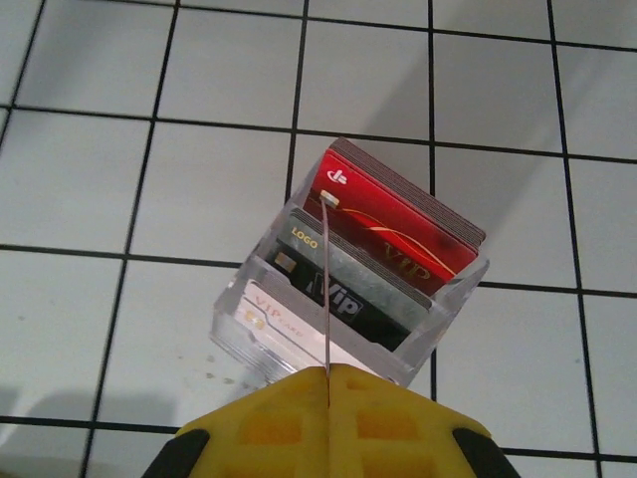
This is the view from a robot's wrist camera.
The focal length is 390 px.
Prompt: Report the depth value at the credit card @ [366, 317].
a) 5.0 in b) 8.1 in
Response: b

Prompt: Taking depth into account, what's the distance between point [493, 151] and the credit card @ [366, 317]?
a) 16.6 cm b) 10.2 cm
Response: a

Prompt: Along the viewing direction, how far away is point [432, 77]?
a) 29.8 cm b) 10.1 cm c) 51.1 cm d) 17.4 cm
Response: a

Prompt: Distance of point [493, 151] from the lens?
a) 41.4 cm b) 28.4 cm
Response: b

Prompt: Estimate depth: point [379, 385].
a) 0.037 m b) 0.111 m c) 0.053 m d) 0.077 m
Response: d

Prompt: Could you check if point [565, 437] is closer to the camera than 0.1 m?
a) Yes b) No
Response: b

